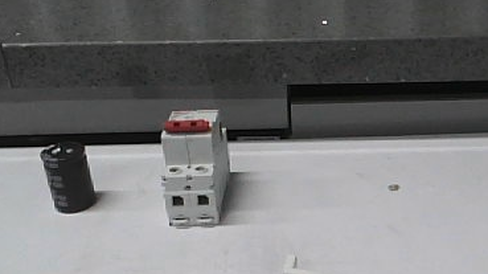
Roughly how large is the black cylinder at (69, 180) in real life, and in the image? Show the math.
Actual size ≈ 5.2 cm
Edge pixels: (60, 144), (78, 211)
Apparent size = √((78 - 60)² + (211 - 144)²) = 69 px
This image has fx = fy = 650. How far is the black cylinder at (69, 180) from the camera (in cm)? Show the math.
Depth = focal length × actual size / apparent size = 650 × 5.2 / 69 = 49.0 cm
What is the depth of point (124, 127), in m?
0.579
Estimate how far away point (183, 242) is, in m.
0.451
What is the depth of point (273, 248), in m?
0.444
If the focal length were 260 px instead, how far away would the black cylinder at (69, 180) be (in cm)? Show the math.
Depth = focal length × actual size / apparent size = 260 × 5.2 / 69 = 19.6 cm
